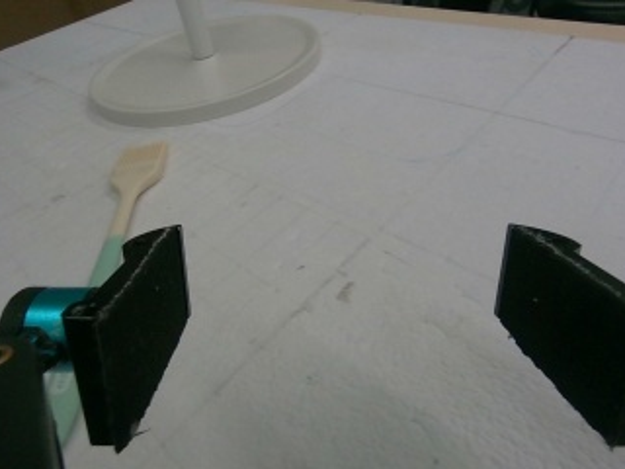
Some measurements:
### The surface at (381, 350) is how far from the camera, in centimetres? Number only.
15.6

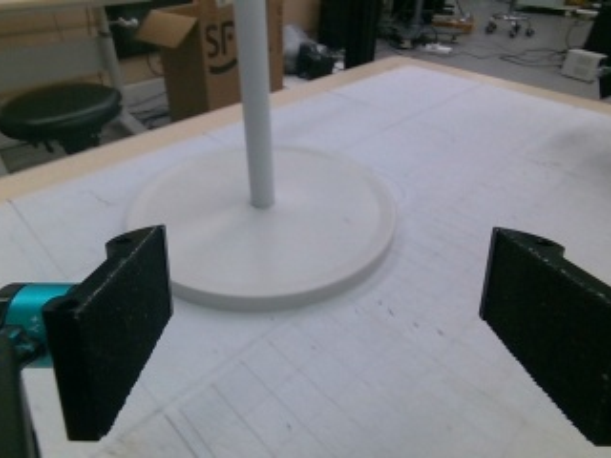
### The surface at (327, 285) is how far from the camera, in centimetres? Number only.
25.8

